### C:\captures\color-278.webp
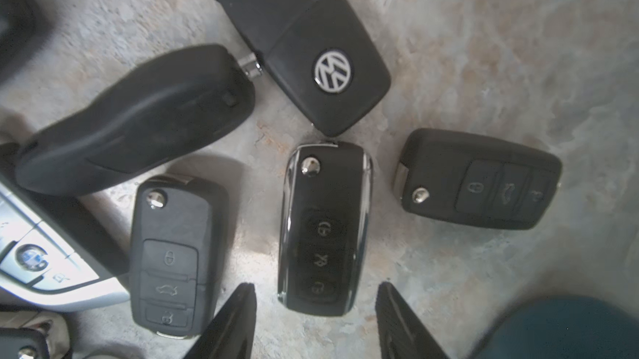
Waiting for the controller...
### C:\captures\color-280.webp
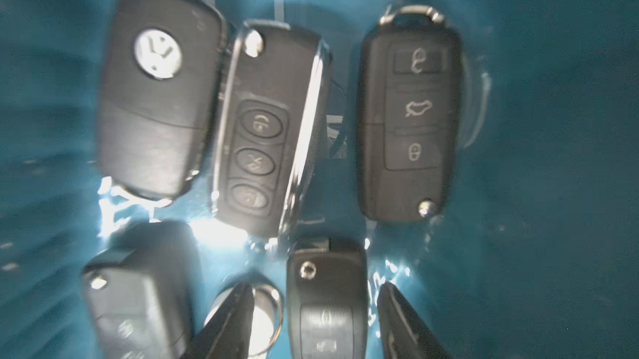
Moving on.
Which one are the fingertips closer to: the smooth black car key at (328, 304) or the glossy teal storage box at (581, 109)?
the smooth black car key
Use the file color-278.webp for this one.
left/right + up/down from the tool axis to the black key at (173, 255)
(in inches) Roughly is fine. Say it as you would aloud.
left by two inches and up by one inch
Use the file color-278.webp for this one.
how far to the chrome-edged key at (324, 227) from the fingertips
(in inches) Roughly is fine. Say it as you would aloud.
one inch
